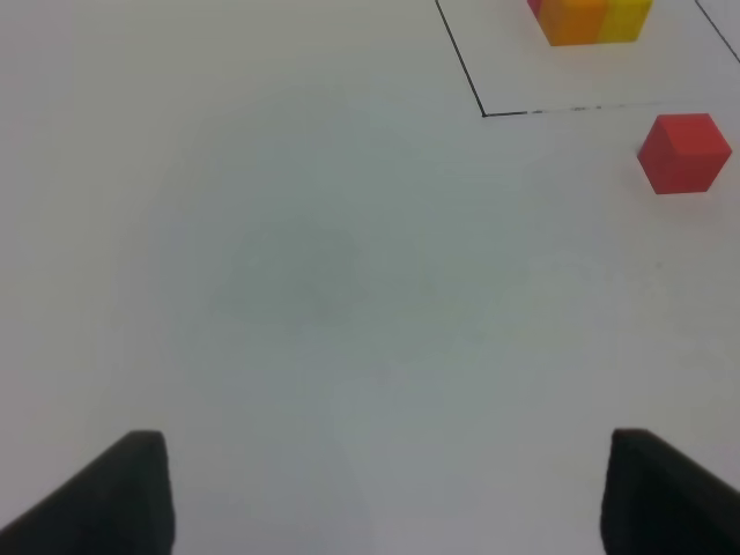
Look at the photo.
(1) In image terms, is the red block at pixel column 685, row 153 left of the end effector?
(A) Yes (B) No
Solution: B
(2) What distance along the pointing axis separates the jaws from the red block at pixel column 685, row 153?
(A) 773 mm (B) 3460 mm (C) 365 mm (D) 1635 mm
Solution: C
